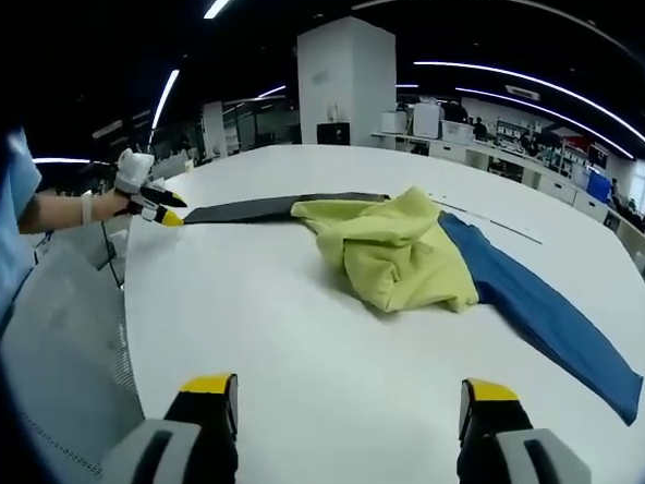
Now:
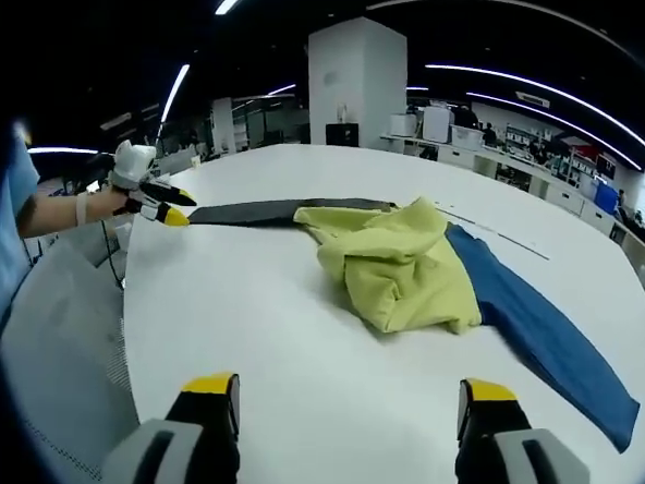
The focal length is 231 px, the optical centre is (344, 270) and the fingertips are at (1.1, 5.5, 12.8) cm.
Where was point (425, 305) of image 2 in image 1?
[422, 286]
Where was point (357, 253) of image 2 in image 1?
[355, 236]
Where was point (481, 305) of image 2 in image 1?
[477, 285]
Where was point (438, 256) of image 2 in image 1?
[432, 242]
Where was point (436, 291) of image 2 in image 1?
[432, 273]
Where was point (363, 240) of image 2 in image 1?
[360, 226]
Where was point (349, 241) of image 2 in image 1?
[346, 227]
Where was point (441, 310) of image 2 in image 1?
[439, 289]
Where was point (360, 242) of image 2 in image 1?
[357, 228]
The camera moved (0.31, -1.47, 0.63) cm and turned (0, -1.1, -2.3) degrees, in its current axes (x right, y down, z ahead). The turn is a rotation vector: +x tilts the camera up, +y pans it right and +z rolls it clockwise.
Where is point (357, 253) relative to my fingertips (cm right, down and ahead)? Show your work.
In image 1: (355, 236)
Lens distortion: small
Without the rotation = (355, 236) rotated by (0, 1.1, 2.3) degrees = (361, 237)
Parallax in y = 237 - 253 = -16 px
Pixels from centre = 237 - 270 = -33 px
Depth = (focal length × move down - pixels from centre × move ahead) / parallax = (231 × (-1.47) - (-33) × 0.63) / (-16) = (-339.57 - (-20.79)) / (-16) = -318.78 / (-16) = 19.9 cm
Right of the camera = (x - centre x) × depth / focal length = (357 - 344) × 19.9 / 231 = 1.1 cm
Down from the camera = (y - centre y) × depth / focal length = (253 - 270) × 19.9 / 231 = -1.5 cm
From the fingertips = (right, down, depth) - fingertips = (1.1, -1.5, 19.9) - (1.1, 5.5, 12.8) = (0.0, -7.0, 7.1) cm
Would closing now pinch that exact spot? no
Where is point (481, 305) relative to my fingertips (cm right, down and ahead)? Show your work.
In image 1: (477, 285)
Lens distortion: too large to triangulate
Depth ≈ 20.8 cm
Right of the camera ≈ 14.2 cm
Down from the camera ≈ 3.7 cm
From the fingertips = (right, down, depth) - fingertips = (14.2, 3.7, 20.8) - (1.1, 5.5, 12.8) = (13.1, -1.8, 8.0) cm
Would closing now pinch that exact spot? no
